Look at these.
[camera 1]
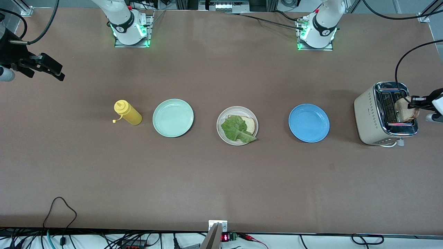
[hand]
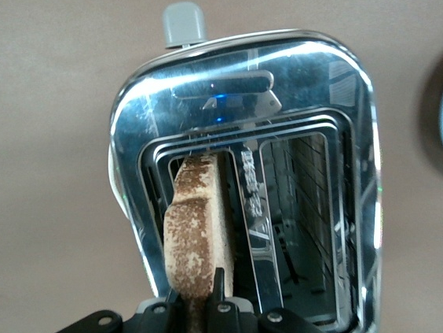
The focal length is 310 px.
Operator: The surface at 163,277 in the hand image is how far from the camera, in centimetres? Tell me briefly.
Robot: Estimated at 19.2 cm.
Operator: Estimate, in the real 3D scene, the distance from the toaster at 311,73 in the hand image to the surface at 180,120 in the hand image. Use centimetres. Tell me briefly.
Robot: Around 7.2 cm.
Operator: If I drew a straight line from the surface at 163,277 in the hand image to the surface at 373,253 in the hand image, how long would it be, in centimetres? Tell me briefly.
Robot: My estimate is 13.7 cm.
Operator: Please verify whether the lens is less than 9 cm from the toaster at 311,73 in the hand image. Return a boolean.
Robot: false
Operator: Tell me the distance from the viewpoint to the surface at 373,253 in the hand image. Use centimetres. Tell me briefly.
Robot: 19.6 cm or so.
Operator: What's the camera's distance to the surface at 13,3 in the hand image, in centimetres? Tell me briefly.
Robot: The camera is 30.7 cm from the surface at 13,3 in the hand image.
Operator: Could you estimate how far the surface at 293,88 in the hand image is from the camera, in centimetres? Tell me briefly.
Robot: I'd say 15.7 cm.
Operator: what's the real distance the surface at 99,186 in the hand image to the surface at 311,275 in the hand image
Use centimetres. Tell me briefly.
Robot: Close to 26.1 cm.
